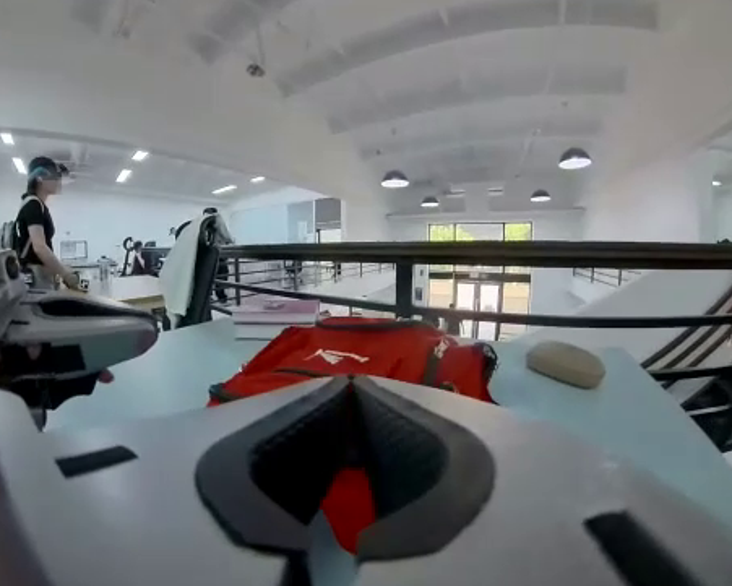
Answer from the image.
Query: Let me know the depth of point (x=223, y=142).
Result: 278.8 cm.
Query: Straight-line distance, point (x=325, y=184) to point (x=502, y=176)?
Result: Close to 476.2 cm.
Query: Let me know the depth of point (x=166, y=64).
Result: 164.7 cm, roughly.
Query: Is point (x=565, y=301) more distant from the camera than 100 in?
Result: Yes
